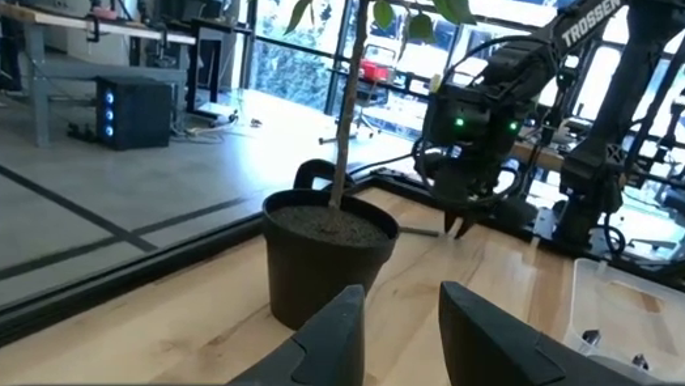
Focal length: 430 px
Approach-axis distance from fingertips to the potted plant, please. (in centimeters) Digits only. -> 19.9
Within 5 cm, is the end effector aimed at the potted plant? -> No
